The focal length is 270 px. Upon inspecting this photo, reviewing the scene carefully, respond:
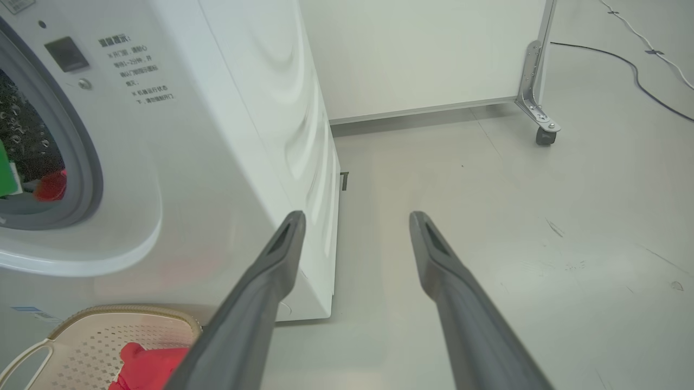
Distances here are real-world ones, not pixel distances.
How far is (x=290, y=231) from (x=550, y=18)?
0.844 meters

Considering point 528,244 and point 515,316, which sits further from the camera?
point 528,244

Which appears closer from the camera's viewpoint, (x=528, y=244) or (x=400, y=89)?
(x=528, y=244)

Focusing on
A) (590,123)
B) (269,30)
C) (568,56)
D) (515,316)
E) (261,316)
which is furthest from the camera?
(568,56)

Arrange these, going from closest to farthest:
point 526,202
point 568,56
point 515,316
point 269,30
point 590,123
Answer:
point 269,30 → point 515,316 → point 526,202 → point 590,123 → point 568,56

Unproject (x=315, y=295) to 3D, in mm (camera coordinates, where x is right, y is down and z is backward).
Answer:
(-42, 137, -368)

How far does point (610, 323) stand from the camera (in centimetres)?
36.1

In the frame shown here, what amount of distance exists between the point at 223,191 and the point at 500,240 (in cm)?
48.2

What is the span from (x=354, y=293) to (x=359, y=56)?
1.870 ft

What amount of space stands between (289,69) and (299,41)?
4.22 inches

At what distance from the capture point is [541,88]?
0.735m

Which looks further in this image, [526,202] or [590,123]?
[590,123]

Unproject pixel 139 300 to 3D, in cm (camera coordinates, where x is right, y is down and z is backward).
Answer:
(-29.4, 15.0, -37.2)

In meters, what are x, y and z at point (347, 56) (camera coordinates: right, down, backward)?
(0.003, -0.358, -0.681)

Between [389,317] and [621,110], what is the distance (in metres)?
0.879

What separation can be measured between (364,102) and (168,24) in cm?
66.7

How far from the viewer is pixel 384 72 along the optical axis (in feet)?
2.330

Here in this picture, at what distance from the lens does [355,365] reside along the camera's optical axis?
38.5cm

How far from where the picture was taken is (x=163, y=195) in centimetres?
22.9

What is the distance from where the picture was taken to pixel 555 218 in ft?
1.666

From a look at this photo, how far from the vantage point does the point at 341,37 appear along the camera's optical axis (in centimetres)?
64.9

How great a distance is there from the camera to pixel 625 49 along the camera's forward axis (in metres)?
0.989

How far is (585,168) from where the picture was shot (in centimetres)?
58.3
